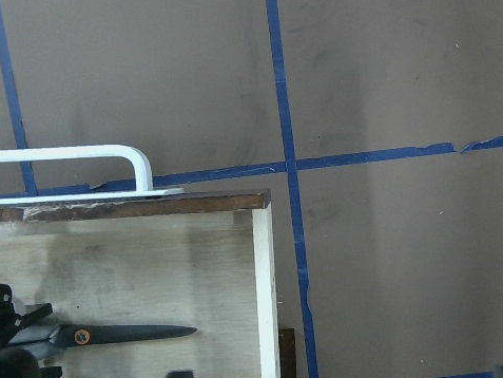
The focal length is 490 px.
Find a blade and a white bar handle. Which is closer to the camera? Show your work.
Blade: at (71, 336), depth ≈ 34.5 cm
White bar handle: at (134, 155), depth ≈ 30.8 cm
Comparison: 30.8 < 34.5
Closer: white bar handle
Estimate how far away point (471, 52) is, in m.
0.44
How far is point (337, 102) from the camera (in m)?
0.45
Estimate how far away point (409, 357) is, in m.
0.50
